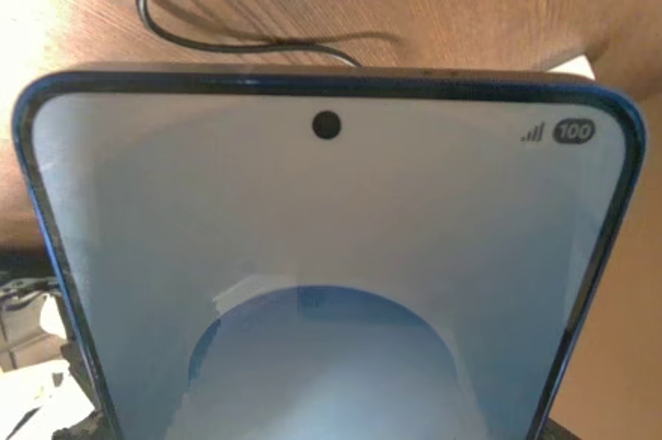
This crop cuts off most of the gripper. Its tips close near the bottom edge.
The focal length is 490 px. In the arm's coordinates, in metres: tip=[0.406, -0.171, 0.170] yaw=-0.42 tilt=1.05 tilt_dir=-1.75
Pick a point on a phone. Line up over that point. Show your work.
Phone: at (331, 229)
Spot straight below the gripper: (329, 438)
Error right in the image ~ 0.014 m
Error up in the image ~ 0.033 m
Image right, in the arm's axes = (cos(yaw), sin(yaw)) = (cos(-0.42), sin(-0.42)) = (0.913, -0.408)
Image up, in the arm's axes = (-sin(yaw), cos(yaw)) = (0.408, 0.913)
Move = error right * image right + error up * image up = 0.014 * (0.913, -0.408) + 0.033 * (0.408, 0.913) = (0.026, 0.024) m
Target = tip + move = (0.406, -0.171) + (0.026, 0.024) = (0.432, -0.147) m
Distance to move = sqrt(0.026**2 + 0.024**2) = 0.035 m
Lined up before moving (within 0.02 m)? 0.035 >= 0.02, so no
